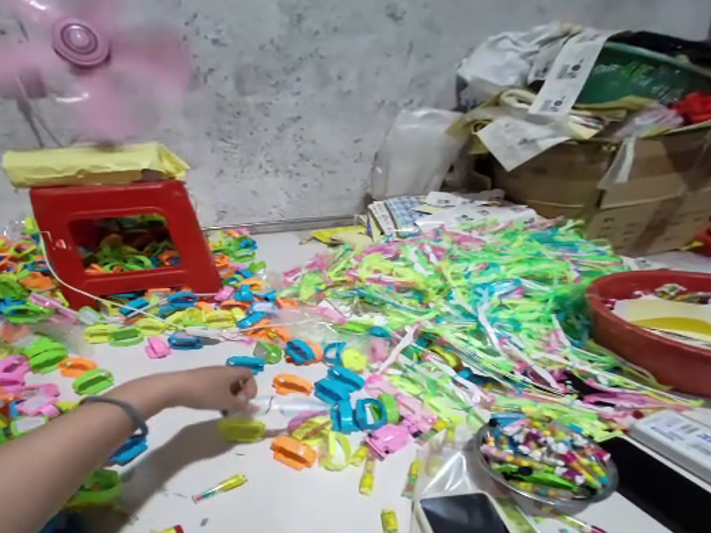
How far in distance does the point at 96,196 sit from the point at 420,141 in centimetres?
78.5

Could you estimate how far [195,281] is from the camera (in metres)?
0.822

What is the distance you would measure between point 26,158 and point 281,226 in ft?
2.411

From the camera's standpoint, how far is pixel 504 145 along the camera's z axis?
3.498 ft

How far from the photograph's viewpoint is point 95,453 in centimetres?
24.5

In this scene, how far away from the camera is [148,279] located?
792 millimetres

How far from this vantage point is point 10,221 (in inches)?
40.11

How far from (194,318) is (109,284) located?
202mm

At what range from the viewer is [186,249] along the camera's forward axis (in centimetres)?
80.0

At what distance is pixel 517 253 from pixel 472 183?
0.458 m

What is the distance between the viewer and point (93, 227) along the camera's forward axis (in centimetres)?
93.9

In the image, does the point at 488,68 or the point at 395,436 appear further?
the point at 488,68

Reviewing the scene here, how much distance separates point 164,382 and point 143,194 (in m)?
0.531

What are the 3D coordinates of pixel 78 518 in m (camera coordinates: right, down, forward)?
(-0.276, 0.328, 0.326)

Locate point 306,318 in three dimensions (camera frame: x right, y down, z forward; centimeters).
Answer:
(-9.1, 12.2, 73.2)

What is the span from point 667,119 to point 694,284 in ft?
1.441

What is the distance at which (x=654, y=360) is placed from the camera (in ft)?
2.117

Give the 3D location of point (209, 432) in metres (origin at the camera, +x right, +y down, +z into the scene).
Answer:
(-0.185, 0.275, 0.469)

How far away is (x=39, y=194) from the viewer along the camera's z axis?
2.210ft
